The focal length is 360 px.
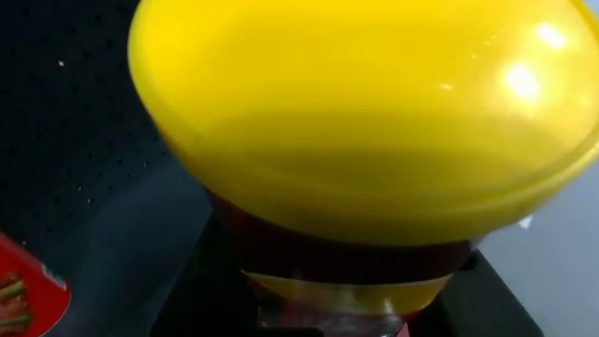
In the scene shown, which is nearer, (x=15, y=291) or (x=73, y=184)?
(x=15, y=291)

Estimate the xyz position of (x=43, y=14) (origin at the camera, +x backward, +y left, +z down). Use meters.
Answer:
(-0.321, 0.232, -0.139)

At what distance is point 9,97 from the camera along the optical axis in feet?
1.066

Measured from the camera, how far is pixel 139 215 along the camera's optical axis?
40.1cm

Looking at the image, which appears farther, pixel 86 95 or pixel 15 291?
pixel 86 95

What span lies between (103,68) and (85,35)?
0.035 m

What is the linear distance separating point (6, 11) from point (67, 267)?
244 millimetres

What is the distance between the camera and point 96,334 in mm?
304

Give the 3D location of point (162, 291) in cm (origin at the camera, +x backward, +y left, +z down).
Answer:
(-32.6, 12.7, 11.5)

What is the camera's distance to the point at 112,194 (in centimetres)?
42.2

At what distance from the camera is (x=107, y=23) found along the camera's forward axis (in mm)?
359

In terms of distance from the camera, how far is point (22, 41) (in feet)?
1.040

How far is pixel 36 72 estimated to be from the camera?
13.11 inches

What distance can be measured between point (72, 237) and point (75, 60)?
191 mm

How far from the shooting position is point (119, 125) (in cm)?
40.6

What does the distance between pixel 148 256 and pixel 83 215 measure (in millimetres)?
112

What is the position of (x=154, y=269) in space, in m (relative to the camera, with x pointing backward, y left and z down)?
(-0.345, 0.141, 0.100)

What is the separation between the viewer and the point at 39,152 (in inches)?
14.04

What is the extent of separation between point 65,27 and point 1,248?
206 millimetres

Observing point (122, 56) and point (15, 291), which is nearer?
point (15, 291)

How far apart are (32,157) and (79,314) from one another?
0.163 metres
